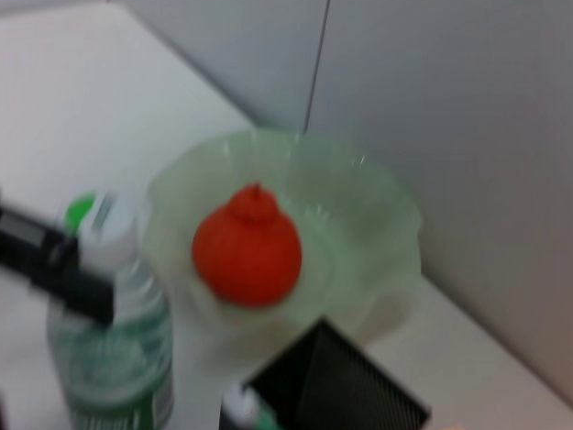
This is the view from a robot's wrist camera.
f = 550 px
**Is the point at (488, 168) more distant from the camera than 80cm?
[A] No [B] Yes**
A

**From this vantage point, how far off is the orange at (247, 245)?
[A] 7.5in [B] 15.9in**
B

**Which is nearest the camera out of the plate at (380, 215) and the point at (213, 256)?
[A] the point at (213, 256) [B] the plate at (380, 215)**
A

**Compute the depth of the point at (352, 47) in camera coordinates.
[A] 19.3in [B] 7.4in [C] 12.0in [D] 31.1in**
A

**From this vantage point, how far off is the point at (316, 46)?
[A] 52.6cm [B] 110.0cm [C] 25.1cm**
A

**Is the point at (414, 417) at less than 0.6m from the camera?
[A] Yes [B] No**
A

